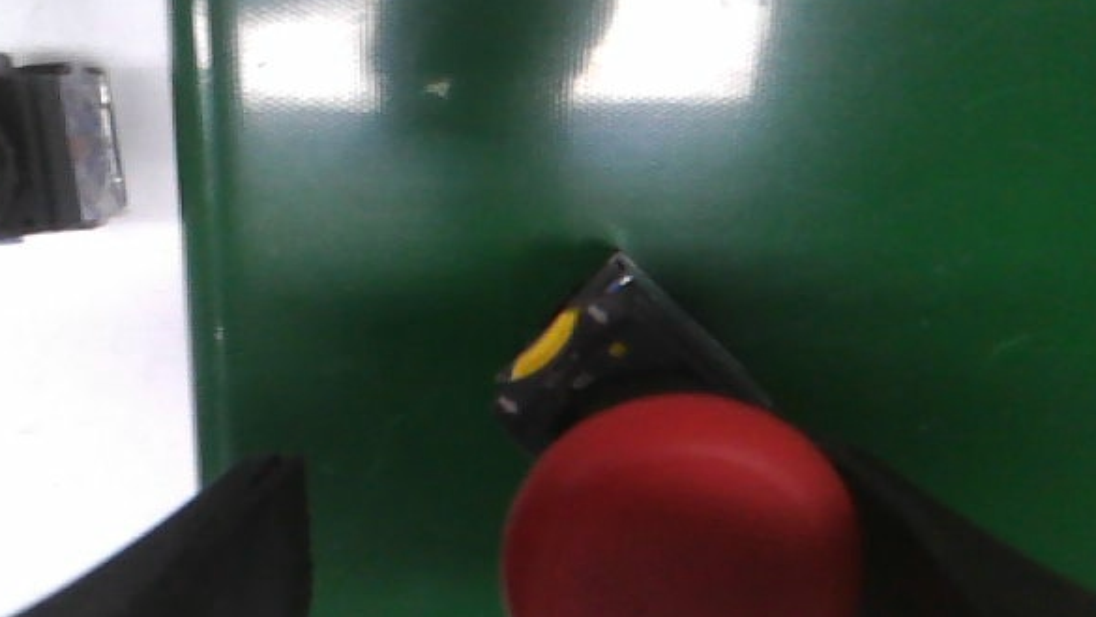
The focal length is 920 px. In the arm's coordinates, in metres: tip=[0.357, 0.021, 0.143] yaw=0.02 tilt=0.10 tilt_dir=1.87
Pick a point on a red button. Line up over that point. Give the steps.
Red button: pixel (682, 556)
Spot straight below the gripper: (541, 564)
Gap right in the image ~ 0.014 m
Gap up in the image ~ 0.012 m
Image right, in the arm's axes = (cos(yaw), sin(yaw)) = (cos(0.02), sin(0.02)) = (1.000, 0.020)
Image up, in the arm's axes = (-sin(yaw), cos(yaw)) = (-0.020, 1.000)
Move = gap right * image right + gap up * image up = 0.014 * (1.000, 0.020) + 0.012 * (-0.020, 1.000) = (0.014, 0.012) m
New position = tip + move = (0.357, 0.021) + (0.014, 0.012) = (0.371, 0.033) m
Distance to move = sqrt(0.014**2 + 0.012**2) = 0.018 m
Already lined up (within 0.02 m)? 0.018 < 0.02, so yes
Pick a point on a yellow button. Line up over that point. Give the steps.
Yellow button: pixel (549, 344)
Spot straight below the gripper: (541, 564)
Gap right in the image ~ -0.001 m
Gap up in the image ~ 0.020 m
Image right, in the arm's axes = (cos(yaw), sin(yaw)) = (cos(0.02), sin(0.02)) = (1.000, 0.020)
Image up, in the arm's axes = (-sin(yaw), cos(yaw)) = (-0.020, 1.000)
Move = gap right * image right + gap up * image up = -0.001 * (1.000, 0.020) + 0.020 * (-0.020, 1.000) = (-0.001, 0.020) m
New position = tip + move = (0.357, 0.021) + (-0.001, 0.020) = (0.356, 0.041) m
Distance to move = sqrt((-0.001)**2 + 0.020**2) = 0.02002 m
Already lined up (within 0.02 m)? 0.02002 >= 0.02, so no
